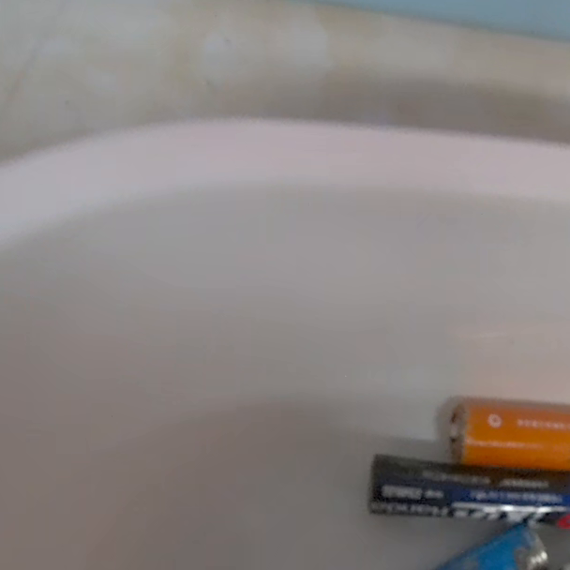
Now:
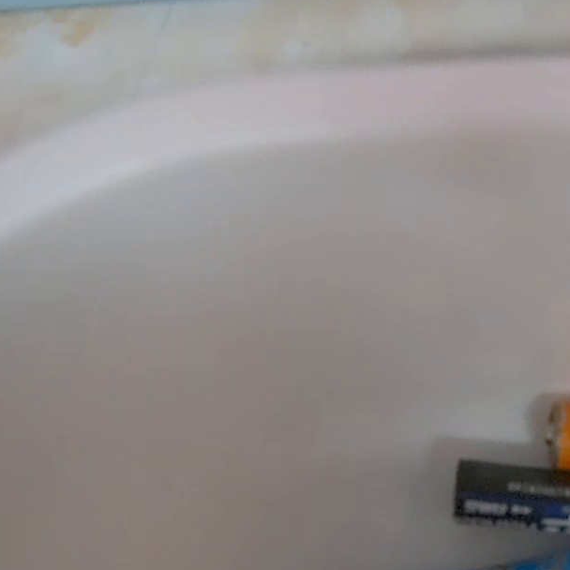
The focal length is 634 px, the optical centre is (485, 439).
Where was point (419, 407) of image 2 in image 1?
[333, 397]
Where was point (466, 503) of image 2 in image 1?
[383, 489]
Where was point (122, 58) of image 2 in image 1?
[26, 15]
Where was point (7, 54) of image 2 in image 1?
out of view
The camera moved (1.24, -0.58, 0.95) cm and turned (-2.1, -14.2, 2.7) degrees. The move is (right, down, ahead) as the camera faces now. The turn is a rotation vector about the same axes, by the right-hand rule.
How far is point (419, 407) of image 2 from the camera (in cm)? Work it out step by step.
Match in image 1: (333, 397)
Lens distortion: small
Corrected for the turn = (333, 397) rotated by (2.1, 14.2, -2.7) degrees = (490, 378)
Parallax in x = 490 - 419 = 71 px
Pixels from centre = 490 - 485 = 5 px
Depth = (focal length * move right - pixels from centre * move ahead) / parallax = (634 * 1.24 - 5 * 0.95) / 71 = (786.16 - 4.75) / 71 = 781.41 / 71 = 11.0 cm
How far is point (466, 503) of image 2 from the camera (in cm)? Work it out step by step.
Match in image 1: (383, 489)
Lens distortion: small
Corrected for the turn = (383, 489) rotated by (2.1, 14.2, -2.7) degrees = (543, 466)
Parallax in x = 543 - 466 = 77 px
Pixels from centre = 543 - 485 = 58 px
Depth = (focal length * move right - pixels from centre * move ahead) / parallax = (634 * 1.24 - 58 * 0.95) / 77 = (786.16 - 55.1) / 77 = 731.06 / 77 = 9.5 cm
